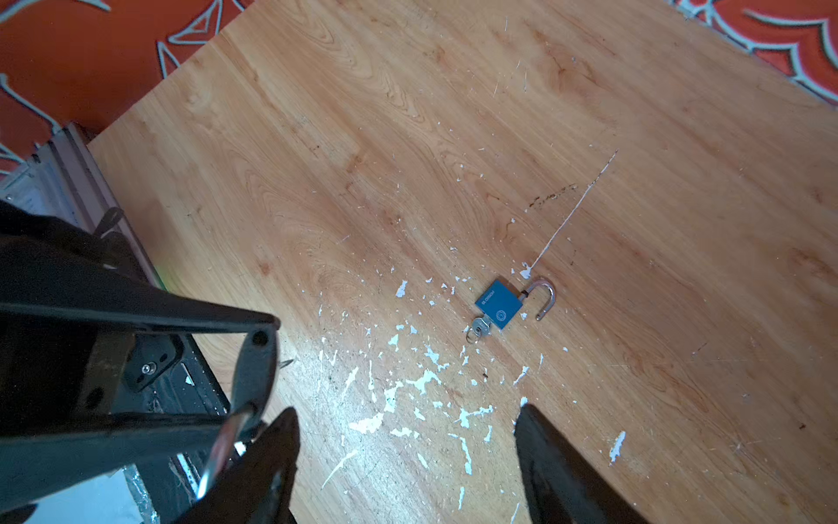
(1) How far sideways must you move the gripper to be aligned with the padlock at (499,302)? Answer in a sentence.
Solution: The lateral shift required before the jaws line up with the padlock at (499,302) is 9.8 cm right.
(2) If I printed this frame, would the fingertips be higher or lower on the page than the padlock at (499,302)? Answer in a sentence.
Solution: In the frame, the fingertips appear lower than the padlock at (499,302).
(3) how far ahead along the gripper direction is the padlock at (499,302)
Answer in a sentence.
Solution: Looking down the gripper's axis, the fingertips are behind the padlock at (499,302) by 19.3 cm.
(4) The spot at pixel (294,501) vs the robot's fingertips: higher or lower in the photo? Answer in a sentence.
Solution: In the photo, the spot at pixel (294,501) appears lower than the robot's fingertips.
